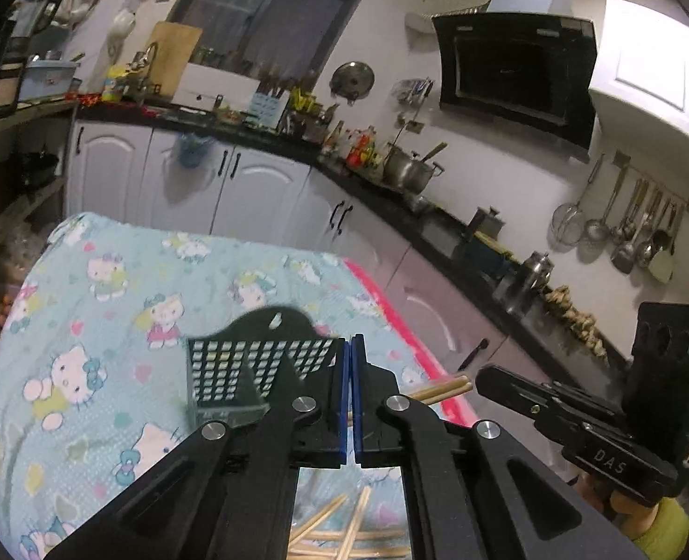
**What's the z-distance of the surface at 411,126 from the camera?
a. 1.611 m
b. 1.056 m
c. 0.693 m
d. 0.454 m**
a. 1.611 m

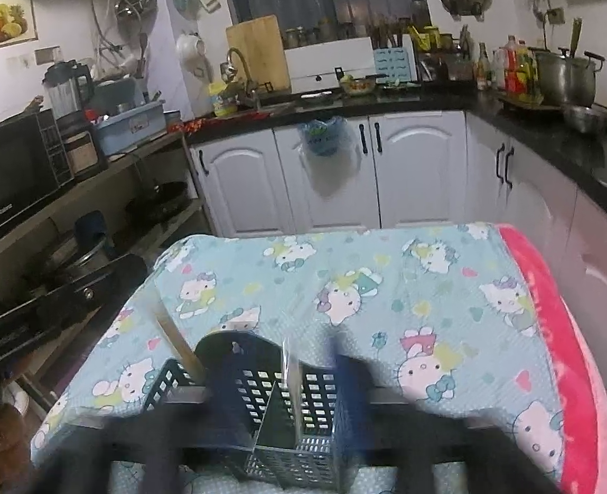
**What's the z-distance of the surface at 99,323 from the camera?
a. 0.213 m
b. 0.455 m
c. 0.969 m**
c. 0.969 m

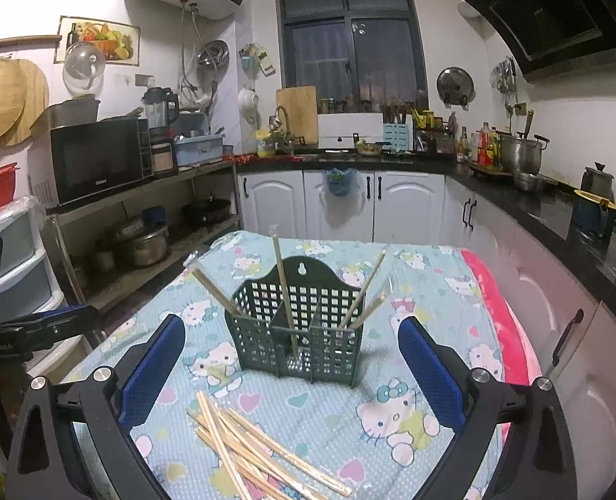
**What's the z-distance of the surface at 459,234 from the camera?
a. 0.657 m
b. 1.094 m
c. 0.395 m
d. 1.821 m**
b. 1.094 m

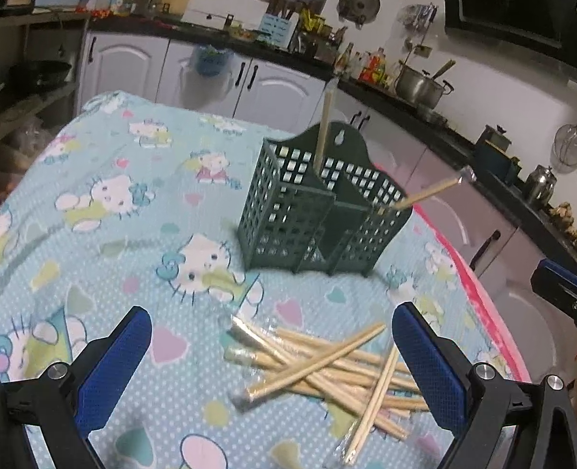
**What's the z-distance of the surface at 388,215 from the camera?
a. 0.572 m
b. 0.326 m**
b. 0.326 m

